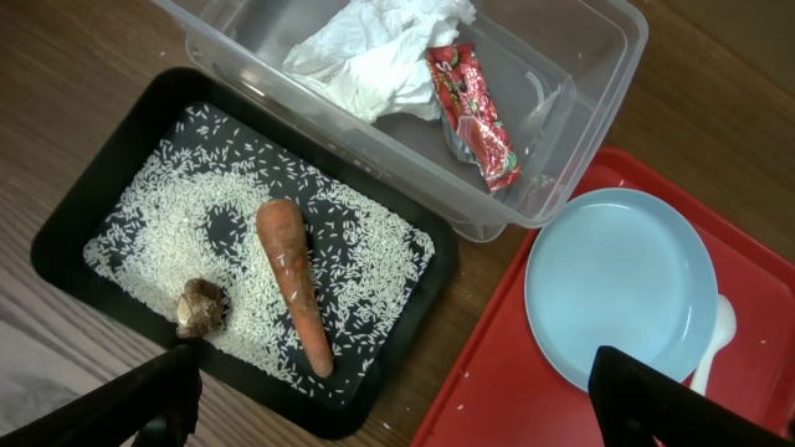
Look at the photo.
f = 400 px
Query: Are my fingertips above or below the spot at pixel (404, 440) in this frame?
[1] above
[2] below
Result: 1
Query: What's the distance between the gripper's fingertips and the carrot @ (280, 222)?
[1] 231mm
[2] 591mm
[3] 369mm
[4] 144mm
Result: 1
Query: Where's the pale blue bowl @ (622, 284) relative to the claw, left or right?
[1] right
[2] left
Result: 1
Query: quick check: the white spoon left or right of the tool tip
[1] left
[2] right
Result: 2
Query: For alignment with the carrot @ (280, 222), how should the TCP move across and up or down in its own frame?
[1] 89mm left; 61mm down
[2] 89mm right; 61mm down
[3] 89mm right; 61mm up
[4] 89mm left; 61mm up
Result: 1
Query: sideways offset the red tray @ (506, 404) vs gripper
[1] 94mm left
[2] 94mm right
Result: 2
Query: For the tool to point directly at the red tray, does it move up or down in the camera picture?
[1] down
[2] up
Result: 1
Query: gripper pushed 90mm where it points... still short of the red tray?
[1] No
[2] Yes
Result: 2
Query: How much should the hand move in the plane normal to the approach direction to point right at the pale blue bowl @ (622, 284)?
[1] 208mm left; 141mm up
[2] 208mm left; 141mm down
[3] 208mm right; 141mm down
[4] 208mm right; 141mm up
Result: 3
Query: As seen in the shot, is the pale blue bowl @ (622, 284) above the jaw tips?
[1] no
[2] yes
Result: 2
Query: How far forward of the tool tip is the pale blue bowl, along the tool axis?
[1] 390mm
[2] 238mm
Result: 2
